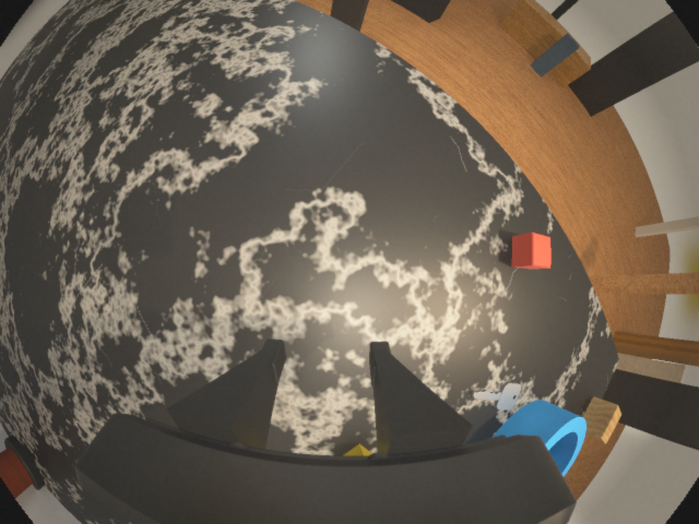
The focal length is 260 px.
(1) How far is the cube @ <592, 413> from where the picture was taken? Report lengths in mm. Roughly is fine.
Solution: approximately 172 millimeters
(2) How far is the key @ <501, 396> from where the picture was taken? Report lengths in mm. Roughly is fine.
Solution: approximately 155 millimeters
(3) How far is pixel <475, 38> from where the picture was taken? Report lengths in mm. Roughly is fine.
Solution: approximately 1216 millimeters
(4) How far is pixel <418, 96> from where the picture was taken? Report lengths in mm. Roughly is fine.
Solution: approximately 159 millimeters
(5) How far is the block @ <531, 251> from where the picture was taken? Report lengths in mm. Roughly is fine.
Solution: approximately 144 millimeters
(6) How far is pixel <308, 353> from where the picture was taken? Report lengths in mm. Roughly is fine.
Solution: approximately 137 millimeters
(7) Estimate how far the block @ <531, 251> lies from the key @ <501, 396> in the physical scene. Report lengths in mm. Roughly is fine.
Solution: approximately 113 millimeters
(8) how far the cube @ <592, 413> from pixel <315, 361>
Report lengths in mm. Roughly is fine.
Solution: approximately 350 millimeters
